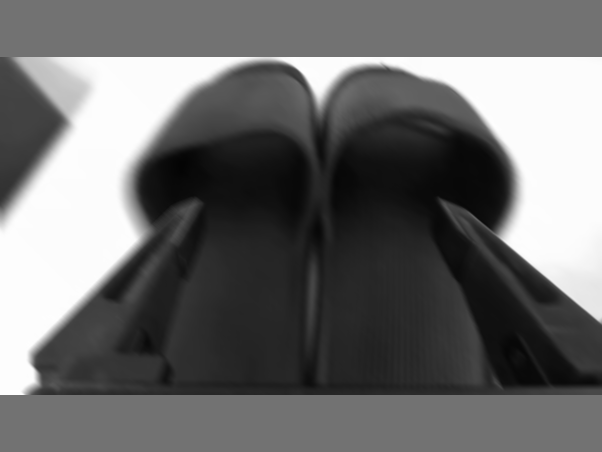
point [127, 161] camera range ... 26.1 cm.
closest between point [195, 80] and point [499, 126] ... Point [499, 126].
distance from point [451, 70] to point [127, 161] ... 28.4 cm.
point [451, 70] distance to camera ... 25.3 cm.
